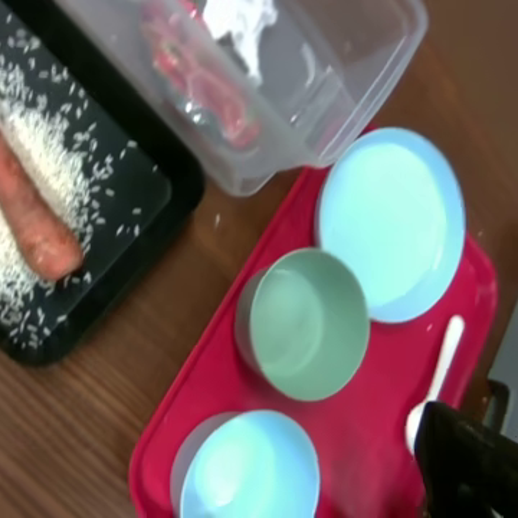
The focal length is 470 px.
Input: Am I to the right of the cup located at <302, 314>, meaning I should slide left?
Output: No
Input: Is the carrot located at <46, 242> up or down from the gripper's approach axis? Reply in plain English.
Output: The gripper should go down.
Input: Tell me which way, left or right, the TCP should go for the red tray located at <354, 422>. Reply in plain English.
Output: From what I can see, right.
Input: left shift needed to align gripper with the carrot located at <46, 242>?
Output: Yes
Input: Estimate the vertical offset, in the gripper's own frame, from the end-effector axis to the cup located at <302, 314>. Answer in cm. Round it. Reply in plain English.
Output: You'd move 15 cm down.
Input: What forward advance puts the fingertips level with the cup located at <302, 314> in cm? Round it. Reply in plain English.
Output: The cup located at <302, 314> is 28 cm ahead.
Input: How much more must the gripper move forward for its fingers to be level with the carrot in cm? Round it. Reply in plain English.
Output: 19 cm forward.
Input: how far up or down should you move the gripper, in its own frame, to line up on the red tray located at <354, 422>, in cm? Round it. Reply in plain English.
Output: The gripper should go 26 cm down.
